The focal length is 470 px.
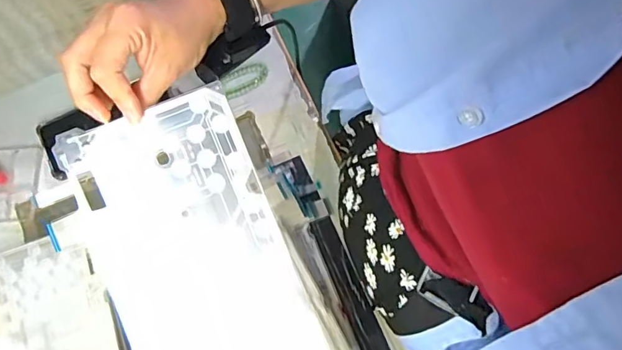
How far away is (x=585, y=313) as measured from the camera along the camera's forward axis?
20.3cm

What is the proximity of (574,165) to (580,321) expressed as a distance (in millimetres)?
66

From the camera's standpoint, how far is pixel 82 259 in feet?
1.55

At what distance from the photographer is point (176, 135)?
0.33 metres

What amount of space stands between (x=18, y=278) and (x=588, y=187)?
19.71 inches

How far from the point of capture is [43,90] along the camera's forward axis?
1.921 ft

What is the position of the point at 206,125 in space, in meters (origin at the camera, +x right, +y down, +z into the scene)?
(-0.075, -0.035, 0.333)

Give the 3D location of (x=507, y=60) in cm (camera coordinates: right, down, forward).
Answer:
(8.4, -4.9, 20.8)

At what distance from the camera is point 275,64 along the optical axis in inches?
23.53

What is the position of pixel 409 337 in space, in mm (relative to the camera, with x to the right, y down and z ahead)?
(83, 138, 416)

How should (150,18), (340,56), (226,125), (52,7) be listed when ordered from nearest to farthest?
1. (150,18)
2. (226,125)
3. (52,7)
4. (340,56)

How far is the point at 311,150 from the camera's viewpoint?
57.0cm

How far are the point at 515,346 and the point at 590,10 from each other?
14.1 cm

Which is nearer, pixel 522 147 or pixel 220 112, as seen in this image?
pixel 522 147

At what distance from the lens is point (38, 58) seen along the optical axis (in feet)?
1.84

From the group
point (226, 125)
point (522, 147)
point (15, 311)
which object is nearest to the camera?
point (522, 147)

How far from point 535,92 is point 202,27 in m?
0.23

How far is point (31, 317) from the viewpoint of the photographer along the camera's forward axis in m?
0.46

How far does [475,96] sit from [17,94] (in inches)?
22.99

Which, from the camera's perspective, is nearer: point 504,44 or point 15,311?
point 504,44

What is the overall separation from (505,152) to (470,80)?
0.05 m

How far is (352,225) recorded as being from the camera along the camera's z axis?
1.396 feet
